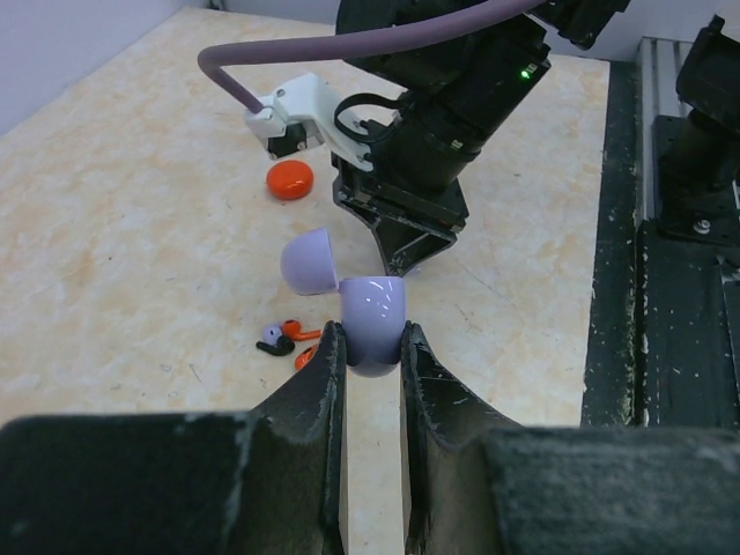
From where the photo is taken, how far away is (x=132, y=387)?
1.133ft

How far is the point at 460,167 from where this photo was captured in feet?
0.996

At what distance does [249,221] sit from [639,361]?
0.369 meters

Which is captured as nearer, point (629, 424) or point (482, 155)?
point (629, 424)

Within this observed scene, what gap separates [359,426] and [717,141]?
40.8cm

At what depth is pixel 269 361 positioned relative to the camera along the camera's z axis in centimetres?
35.6

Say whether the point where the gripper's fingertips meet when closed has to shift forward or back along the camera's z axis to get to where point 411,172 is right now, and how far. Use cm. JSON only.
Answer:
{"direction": "forward", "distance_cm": 15.1}

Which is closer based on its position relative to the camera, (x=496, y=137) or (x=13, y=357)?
(x=13, y=357)

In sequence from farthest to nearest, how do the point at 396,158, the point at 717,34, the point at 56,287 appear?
1. the point at 56,287
2. the point at 717,34
3. the point at 396,158

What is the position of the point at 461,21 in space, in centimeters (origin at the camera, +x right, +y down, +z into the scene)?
(3.3, -9.8, 17.1)

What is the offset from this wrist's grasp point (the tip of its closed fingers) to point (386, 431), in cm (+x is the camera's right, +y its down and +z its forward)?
(0.7, 9.0, 17.0)

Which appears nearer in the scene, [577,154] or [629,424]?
[629,424]

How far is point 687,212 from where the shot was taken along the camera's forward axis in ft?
1.405

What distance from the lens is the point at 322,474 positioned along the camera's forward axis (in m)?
0.074

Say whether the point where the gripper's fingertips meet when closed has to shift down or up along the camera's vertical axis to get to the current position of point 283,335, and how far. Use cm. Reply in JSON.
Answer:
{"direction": "down", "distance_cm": 2.7}

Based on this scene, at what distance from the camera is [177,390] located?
0.343 m

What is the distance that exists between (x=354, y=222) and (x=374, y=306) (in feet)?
1.049

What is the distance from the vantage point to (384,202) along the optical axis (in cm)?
30.7

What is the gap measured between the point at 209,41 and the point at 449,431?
0.789 m

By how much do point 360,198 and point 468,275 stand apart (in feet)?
0.500

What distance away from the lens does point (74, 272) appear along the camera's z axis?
16.46 inches

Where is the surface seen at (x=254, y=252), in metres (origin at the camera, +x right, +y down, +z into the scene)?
(-0.114, -0.024, 0.426)

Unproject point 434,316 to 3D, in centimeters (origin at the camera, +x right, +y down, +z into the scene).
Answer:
(4.9, 3.2, 37.8)

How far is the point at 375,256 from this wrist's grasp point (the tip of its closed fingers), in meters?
0.273

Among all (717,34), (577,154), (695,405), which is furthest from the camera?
(577,154)

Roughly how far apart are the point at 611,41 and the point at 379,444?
68.5 cm

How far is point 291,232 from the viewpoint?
440 mm
